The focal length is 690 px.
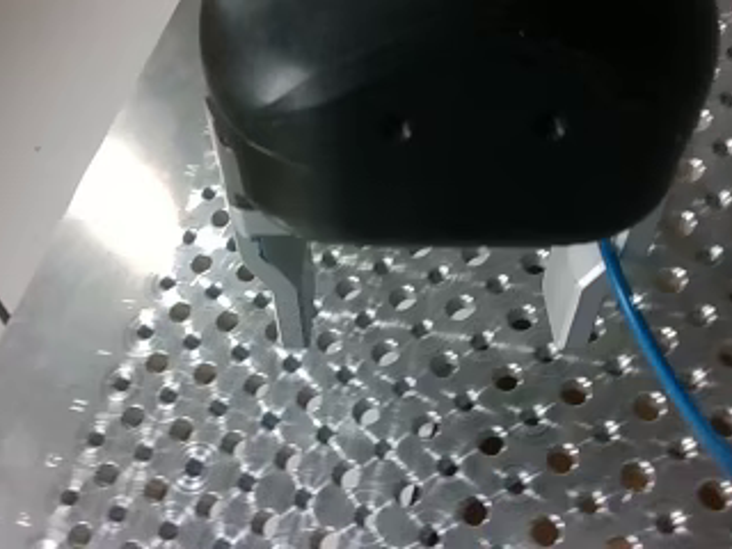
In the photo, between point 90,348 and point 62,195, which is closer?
point 90,348

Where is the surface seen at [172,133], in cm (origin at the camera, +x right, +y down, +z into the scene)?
(-8.1, -5.9, 29.6)

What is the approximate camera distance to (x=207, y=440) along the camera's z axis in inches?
8.96

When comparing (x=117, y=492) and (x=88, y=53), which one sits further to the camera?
(x=88, y=53)

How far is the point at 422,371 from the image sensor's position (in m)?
0.218

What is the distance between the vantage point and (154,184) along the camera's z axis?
0.285 metres

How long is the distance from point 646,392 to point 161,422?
6.09 inches

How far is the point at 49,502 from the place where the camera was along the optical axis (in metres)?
0.233

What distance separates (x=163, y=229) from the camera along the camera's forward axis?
0.273 m

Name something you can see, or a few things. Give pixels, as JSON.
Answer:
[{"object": "cable", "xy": [678, 387]}]

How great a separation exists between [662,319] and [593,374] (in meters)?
0.027

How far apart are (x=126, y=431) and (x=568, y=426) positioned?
14.5 centimetres

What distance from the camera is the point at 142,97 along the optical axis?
12.23 inches

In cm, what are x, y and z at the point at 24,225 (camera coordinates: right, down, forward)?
(-60.9, -8.7, 126.1)

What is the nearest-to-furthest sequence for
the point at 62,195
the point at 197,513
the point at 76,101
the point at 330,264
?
the point at 197,513 → the point at 330,264 → the point at 62,195 → the point at 76,101

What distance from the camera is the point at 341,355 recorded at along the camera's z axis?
229mm

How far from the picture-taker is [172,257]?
266 millimetres

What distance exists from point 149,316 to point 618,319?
16.3 cm
